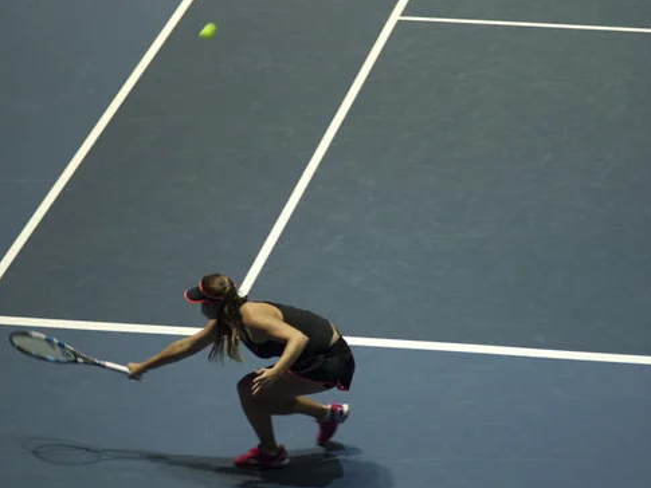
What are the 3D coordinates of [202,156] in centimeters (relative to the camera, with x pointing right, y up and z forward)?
(-93, 66, 2326)

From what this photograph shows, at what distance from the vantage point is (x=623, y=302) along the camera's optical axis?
1989 centimetres

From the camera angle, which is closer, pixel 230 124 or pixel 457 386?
pixel 457 386

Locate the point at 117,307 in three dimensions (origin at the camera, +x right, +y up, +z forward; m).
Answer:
(-1.35, -0.41, 20.04)

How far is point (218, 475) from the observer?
1719 cm

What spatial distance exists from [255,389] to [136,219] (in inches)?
237

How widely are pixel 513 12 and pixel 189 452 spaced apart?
33.2 ft

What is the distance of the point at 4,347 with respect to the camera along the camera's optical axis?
1934 cm

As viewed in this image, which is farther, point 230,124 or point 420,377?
point 230,124

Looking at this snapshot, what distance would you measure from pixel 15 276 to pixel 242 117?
13.1 ft

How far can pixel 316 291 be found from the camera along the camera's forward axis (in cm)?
2025

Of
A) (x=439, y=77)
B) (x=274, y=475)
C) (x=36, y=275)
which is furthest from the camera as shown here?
(x=439, y=77)

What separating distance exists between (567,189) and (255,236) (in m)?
2.42

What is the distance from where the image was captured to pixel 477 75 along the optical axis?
2513 cm

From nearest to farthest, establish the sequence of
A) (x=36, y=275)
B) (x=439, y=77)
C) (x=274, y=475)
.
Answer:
(x=274, y=475) < (x=36, y=275) < (x=439, y=77)

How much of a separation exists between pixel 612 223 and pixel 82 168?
4106mm

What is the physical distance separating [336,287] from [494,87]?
4874mm

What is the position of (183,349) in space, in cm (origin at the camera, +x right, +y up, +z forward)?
(-77, -57, 1666)

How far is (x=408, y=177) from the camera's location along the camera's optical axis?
2261cm

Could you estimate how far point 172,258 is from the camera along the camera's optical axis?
21.0 metres

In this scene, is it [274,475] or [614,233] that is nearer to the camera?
[274,475]

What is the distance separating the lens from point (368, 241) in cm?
2123

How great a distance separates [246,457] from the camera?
1722 centimetres
